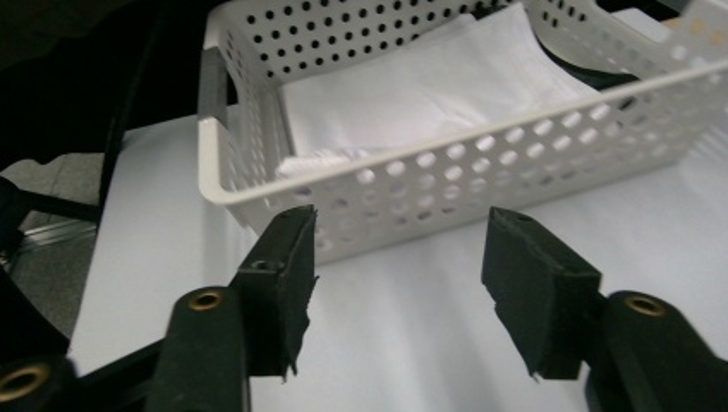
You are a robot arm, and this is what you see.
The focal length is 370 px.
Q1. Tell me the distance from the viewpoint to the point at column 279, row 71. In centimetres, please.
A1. 32.4 centimetres or so.

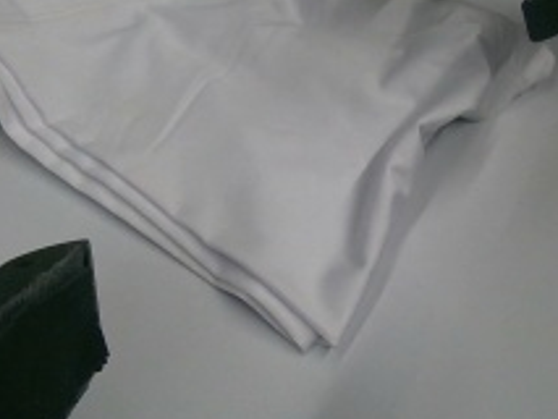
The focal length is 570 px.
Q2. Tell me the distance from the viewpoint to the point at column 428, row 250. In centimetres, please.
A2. 22.4 centimetres or so.

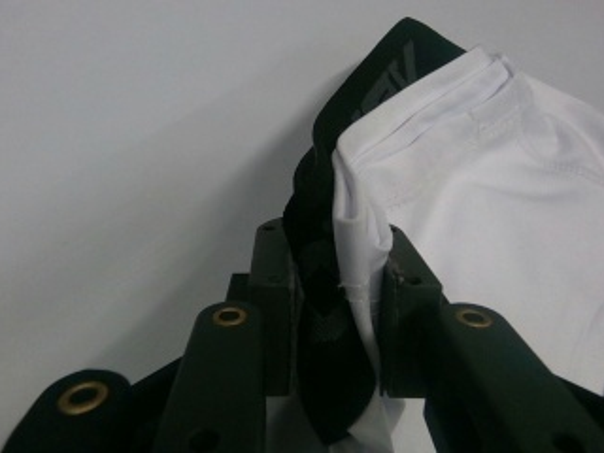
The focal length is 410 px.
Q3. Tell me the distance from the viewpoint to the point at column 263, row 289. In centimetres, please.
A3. 7.6 centimetres or so.

